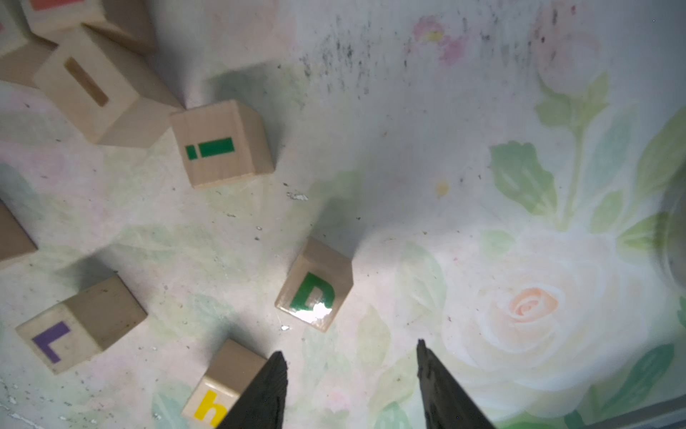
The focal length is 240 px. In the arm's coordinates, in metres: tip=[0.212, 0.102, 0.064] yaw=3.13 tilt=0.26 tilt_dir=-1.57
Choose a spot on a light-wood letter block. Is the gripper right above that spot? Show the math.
Light-wood letter block: at (318, 285)
Going straight down, the gripper lands at: (347, 288)
Gap right in the picture ≈ -0.014 m
Gap up in the picture ≈ 0.017 m
Picture right, in the arm's axes = (cos(yaw), sin(yaw)) = (cos(3.13), sin(3.13)) = (-1.000, 0.012)
Picture up, in the arm's axes = (-sin(yaw), cos(yaw)) = (-0.012, -1.000)
Move = gap right · picture right + gap up · picture up = -0.014 · (-1.000, 0.012) + 0.017 · (-0.012, -1.000) = (0.014, -0.017) m
New position = tip + move = (0.212, 0.102) + (0.014, -0.017) = (0.226, 0.085) m
Length of the move = √(0.014² + (-0.017)²) = 0.022 m
Lined up (within 0.02 m)? 0.022 ≥ 0.02, so no
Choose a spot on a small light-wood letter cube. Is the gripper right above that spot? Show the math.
Small light-wood letter cube: at (98, 81)
Going straight down, the gripper lands at: (347, 288)
Gap right in the picture ≈ -0.099 m
Gap up in the picture ≈ 0.100 m
Picture right, in the arm's axes = (cos(yaw), sin(yaw)) = (cos(3.13), sin(3.13)) = (-1.000, 0.012)
Picture up, in the arm's axes = (-sin(yaw), cos(yaw)) = (-0.012, -1.000)
Move = gap right · picture right + gap up · picture up = -0.099 · (-1.000, 0.012) + 0.100 · (-0.012, -1.000) = (0.098, -0.101) m
New position = tip + move = (0.212, 0.102) + (0.098, -0.101) = (0.310, 0.001) m
Length of the move = √(0.098² + (-0.101)²) = 0.141 m
Lined up (within 0.02 m)? 0.141 ≥ 0.02, so no
